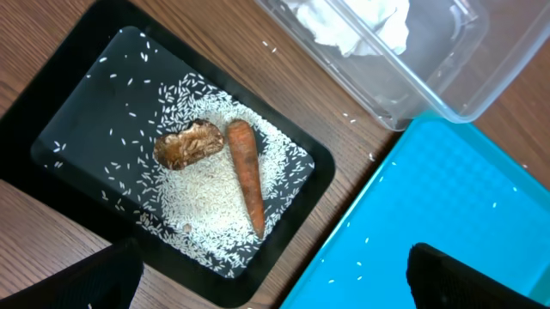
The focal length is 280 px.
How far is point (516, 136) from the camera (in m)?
0.363
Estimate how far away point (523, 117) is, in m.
0.364
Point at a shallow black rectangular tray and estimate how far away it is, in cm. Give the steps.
Location: (112, 15)
Opposite edges: (39, 72), (288, 243)
Size in the image = sqrt((288 - 39)**2 + (243 - 72)**2) = 302 px
Actual size ~ 26.9 cm
Distance = focal length * actual size / size in the image = 280 * 26.9 / 302 = 24.9 cm
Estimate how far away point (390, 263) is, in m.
0.338
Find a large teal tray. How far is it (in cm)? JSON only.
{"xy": [449, 196], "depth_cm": 34.7}
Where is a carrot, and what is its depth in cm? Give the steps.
Location: (239, 130)
Opposite edges: (238, 119), (257, 234)
Size in the image = sqrt((257 - 238)**2 + (234 - 119)**2) = 117 px
Actual size ~ 12.1 cm
Distance = focal length * actual size / size in the image = 280 * 12.1 / 117 = 29.0 cm
